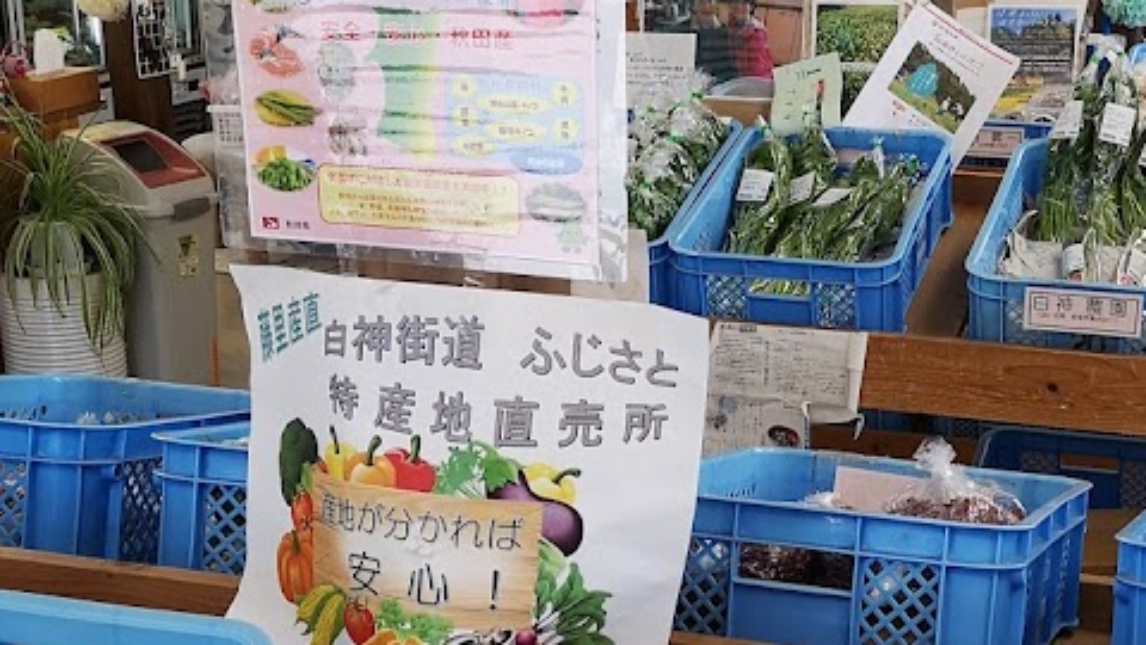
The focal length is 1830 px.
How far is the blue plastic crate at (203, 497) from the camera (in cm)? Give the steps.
Endpoints: (204, 423), (200, 571)
True span ≈ 16.4 cm
Apparent span = √((204 − 200)² + (571 − 423)²) = 148 px
Distance = focal length × true span / apparent span = 1830 × 16.4 / 148 = 202.8 cm
